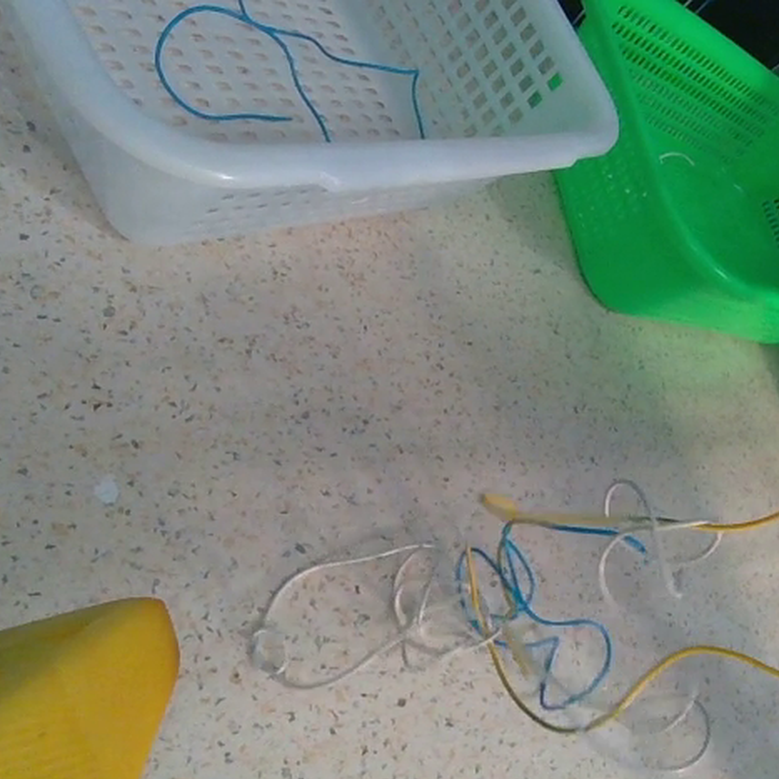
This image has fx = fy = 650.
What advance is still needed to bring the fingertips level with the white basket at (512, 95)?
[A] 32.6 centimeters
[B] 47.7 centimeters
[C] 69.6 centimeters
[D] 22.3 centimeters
A
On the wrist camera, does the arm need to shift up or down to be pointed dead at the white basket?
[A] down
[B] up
B
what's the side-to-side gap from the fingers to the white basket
Right by 0.8 centimeters.
